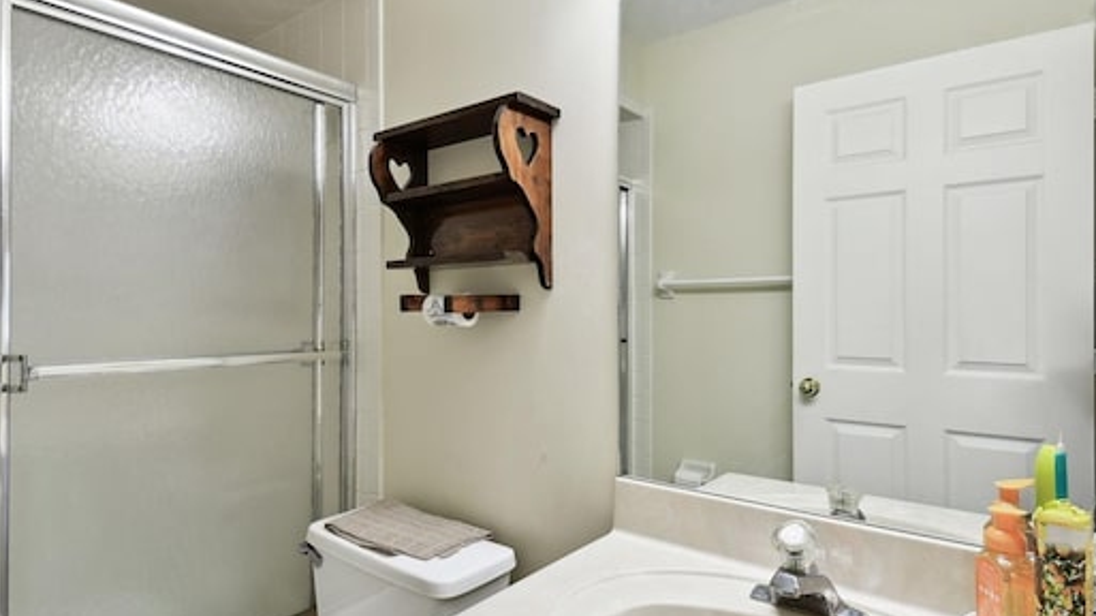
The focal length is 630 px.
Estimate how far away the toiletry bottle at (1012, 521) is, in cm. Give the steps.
Endpoints: (1009, 478), (1009, 555)
Real size: about 8.6 cm
Apparent size = 555 - 478 = 77 px
Depth = focal length * real size / apparent size = 630 * 8.6 / 77 = 70.4 cm
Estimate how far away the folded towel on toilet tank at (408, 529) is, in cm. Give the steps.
Endpoints: (326, 522), (490, 537)
Real size: about 33.2 cm
Apparent size = sqrt((490 - 326)^2 + (537 - 522)^2) = 165 px
Depth = focal length * real size / apparent size = 630 * 33.2 / 165 = 126.8 cm
